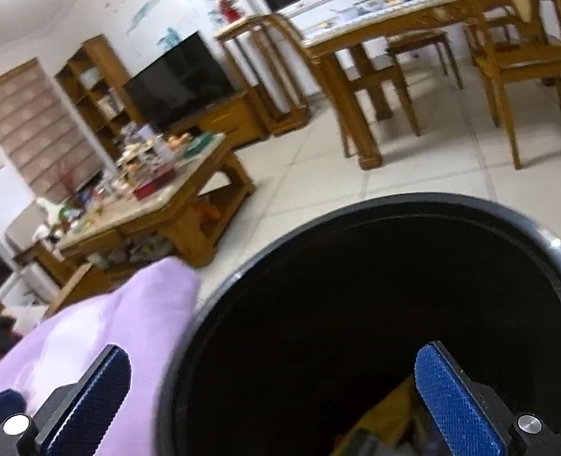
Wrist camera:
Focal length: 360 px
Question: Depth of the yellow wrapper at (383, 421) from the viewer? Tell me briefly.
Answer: Looking through the camera, the yellow wrapper at (383, 421) is about 35 centimetres away.

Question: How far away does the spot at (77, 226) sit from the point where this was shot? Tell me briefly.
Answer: From the viewpoint of this photo, the spot at (77, 226) is 235 centimetres away.

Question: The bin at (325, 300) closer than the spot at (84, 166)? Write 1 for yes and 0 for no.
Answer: 1

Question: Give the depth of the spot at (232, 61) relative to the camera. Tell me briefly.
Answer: The estimated depth of the spot at (232, 61) from the camera is 289 centimetres.

